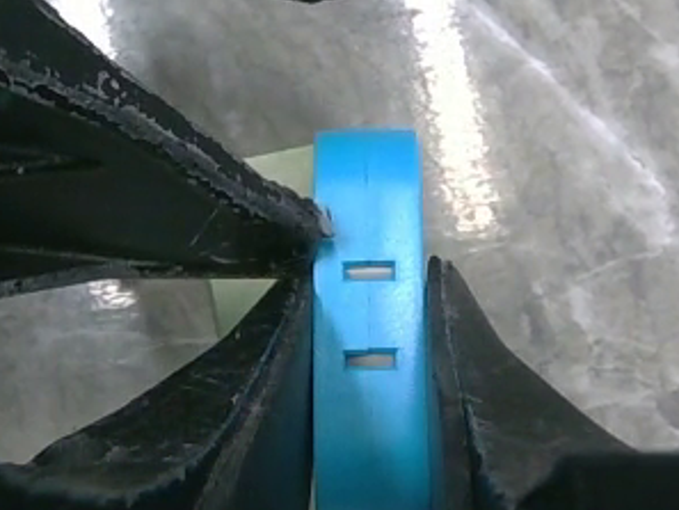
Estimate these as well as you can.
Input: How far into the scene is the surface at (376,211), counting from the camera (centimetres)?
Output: roughly 13.3 cm
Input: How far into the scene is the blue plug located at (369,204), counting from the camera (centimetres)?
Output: roughly 13.3 cm
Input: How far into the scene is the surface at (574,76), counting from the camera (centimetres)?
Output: roughly 22.8 cm
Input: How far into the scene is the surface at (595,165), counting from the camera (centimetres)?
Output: roughly 22.6 cm
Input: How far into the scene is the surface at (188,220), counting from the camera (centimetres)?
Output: roughly 11.8 cm
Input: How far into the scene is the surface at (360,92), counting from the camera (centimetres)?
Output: roughly 23.0 cm
